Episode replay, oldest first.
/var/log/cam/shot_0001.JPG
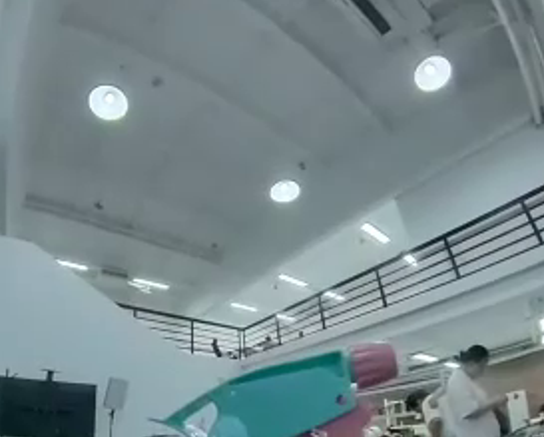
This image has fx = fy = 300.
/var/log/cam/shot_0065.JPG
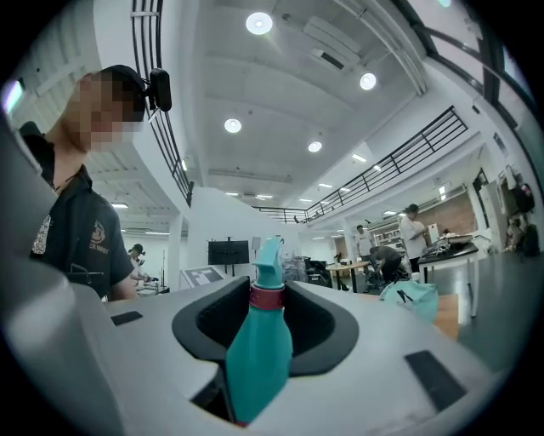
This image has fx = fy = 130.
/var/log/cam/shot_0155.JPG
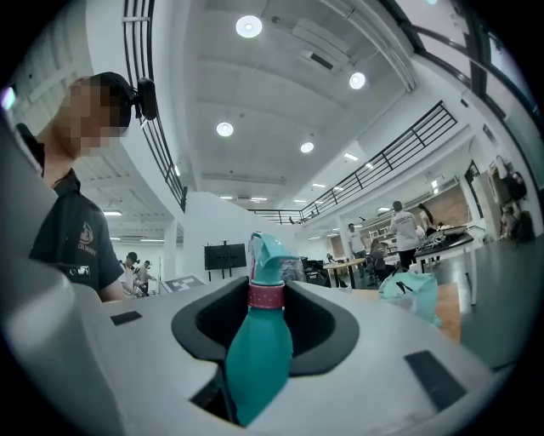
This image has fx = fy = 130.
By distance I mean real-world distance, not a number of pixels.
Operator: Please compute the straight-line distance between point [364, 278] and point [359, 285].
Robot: 0.54 metres
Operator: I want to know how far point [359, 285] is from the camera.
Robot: 2.55 metres
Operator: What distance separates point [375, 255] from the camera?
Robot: 2.04 metres
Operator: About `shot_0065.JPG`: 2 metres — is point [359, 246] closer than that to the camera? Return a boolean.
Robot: false
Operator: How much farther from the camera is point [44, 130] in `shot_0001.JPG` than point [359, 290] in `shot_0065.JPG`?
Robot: 1.19 metres
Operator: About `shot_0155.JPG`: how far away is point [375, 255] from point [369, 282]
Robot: 1.05 metres
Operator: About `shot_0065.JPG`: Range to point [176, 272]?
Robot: 2.16 metres
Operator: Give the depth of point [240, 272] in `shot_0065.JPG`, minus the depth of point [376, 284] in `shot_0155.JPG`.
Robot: 1.04 metres
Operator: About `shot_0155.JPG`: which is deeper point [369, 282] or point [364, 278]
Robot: point [364, 278]
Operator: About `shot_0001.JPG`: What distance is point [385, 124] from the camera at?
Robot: 4.41 metres
